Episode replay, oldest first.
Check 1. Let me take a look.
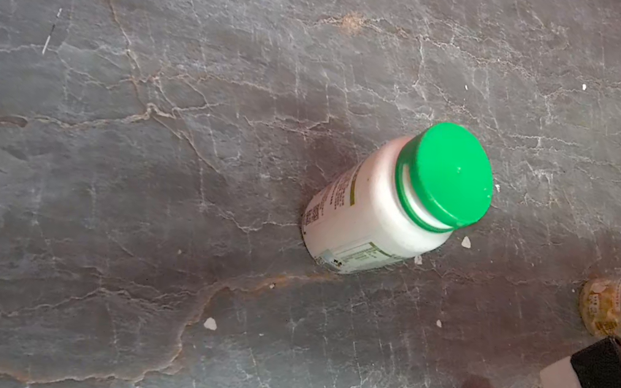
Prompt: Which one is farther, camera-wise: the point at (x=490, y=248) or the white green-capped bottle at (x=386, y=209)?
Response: the point at (x=490, y=248)

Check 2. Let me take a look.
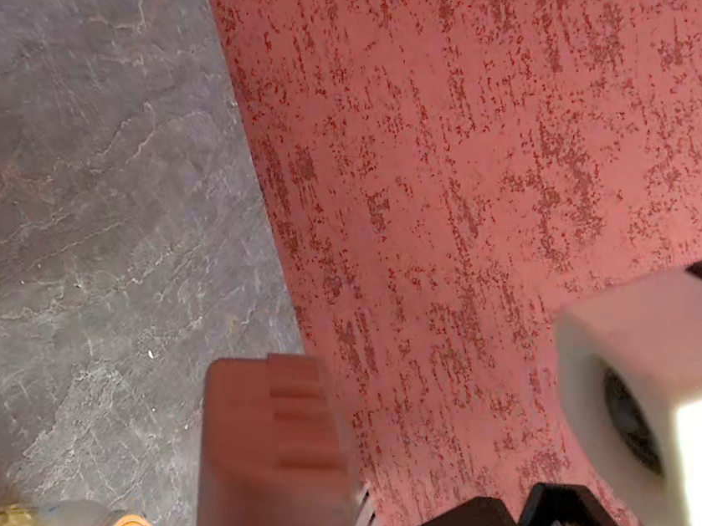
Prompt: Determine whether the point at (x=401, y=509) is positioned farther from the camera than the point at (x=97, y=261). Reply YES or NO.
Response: YES

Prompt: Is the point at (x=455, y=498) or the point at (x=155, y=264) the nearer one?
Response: The point at (x=155, y=264), by the look of it.

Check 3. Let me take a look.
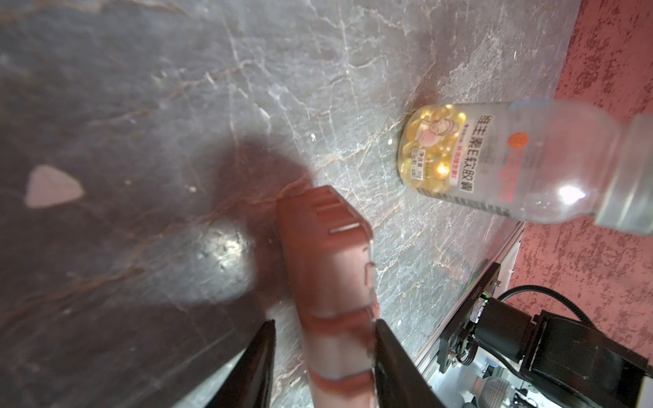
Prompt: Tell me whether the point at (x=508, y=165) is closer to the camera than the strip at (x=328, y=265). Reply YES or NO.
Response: NO

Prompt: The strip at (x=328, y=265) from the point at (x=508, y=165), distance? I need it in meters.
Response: I'd say 0.09 m.

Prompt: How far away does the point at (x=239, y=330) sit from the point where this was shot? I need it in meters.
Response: Approximately 0.09 m.

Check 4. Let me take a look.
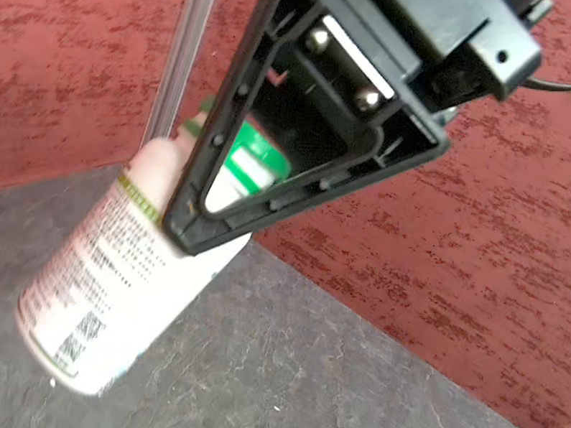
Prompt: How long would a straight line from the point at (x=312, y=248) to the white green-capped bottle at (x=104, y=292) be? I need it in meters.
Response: Somewhere around 0.69 m.

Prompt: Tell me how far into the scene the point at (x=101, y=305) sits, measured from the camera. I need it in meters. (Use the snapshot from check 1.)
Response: I'd say 0.20 m.

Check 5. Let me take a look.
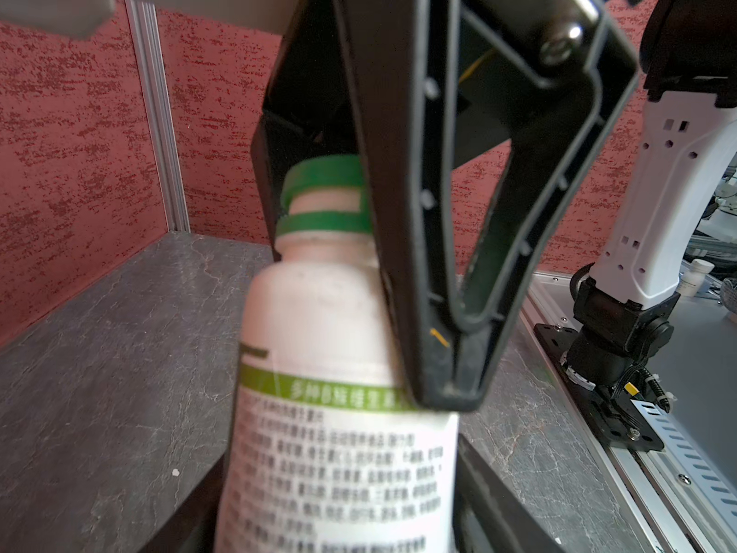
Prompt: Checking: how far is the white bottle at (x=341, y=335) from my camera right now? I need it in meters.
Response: The depth is 0.05 m.

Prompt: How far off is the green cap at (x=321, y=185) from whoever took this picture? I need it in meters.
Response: Close to 0.06 m.

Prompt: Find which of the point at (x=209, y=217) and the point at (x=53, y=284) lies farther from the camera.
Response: The more distant is the point at (x=209, y=217).

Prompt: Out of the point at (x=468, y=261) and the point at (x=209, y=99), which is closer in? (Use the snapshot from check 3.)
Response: The point at (x=209, y=99), it seems.

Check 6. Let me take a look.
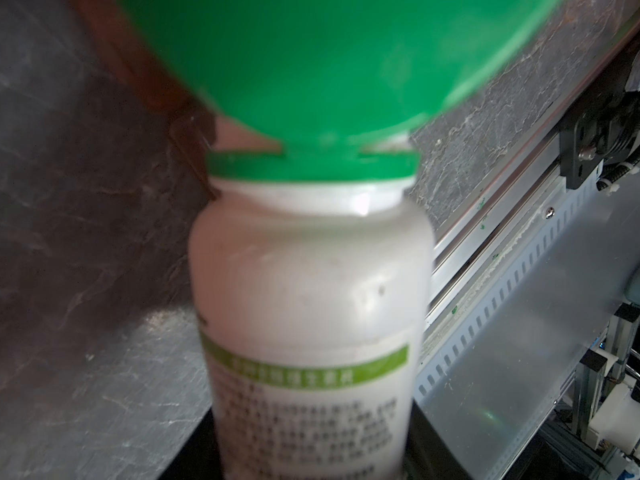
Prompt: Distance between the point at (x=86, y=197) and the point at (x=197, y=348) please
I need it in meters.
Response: I'd say 0.07 m.

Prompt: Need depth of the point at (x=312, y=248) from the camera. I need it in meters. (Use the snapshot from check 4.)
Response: I'd estimate 0.84 m.

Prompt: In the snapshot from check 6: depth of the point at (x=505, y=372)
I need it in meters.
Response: Depth: 0.34 m.

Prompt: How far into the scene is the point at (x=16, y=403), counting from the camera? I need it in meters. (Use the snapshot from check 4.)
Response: Estimated at 0.35 m.

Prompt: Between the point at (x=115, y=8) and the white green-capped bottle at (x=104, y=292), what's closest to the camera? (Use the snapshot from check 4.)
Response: The white green-capped bottle at (x=104, y=292), it seems.

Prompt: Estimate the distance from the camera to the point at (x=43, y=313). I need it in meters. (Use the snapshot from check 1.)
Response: It's 0.19 m away.

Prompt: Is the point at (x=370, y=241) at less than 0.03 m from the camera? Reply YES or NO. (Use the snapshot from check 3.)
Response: NO

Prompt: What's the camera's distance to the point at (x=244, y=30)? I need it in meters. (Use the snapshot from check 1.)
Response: I'd estimate 0.27 m.

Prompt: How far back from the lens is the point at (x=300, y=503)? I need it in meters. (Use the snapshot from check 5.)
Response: Estimated at 0.05 m.

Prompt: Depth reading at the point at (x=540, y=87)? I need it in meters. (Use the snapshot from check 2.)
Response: The depth is 0.64 m.

